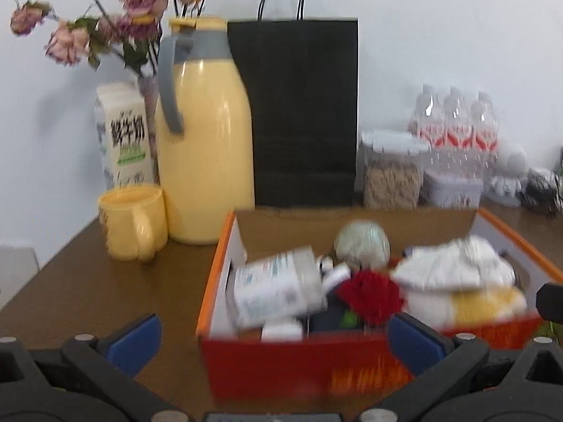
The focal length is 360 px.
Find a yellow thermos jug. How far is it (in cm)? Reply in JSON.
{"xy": [202, 112], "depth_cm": 42.5}
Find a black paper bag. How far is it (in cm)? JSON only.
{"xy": [297, 69], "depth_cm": 53.1}
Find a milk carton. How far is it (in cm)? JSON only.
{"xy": [120, 108], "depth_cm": 49.9}
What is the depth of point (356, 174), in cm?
62.6
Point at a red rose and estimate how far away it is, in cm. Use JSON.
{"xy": [372, 295], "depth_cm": 27.6}
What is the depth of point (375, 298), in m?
0.276
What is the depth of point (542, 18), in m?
0.523
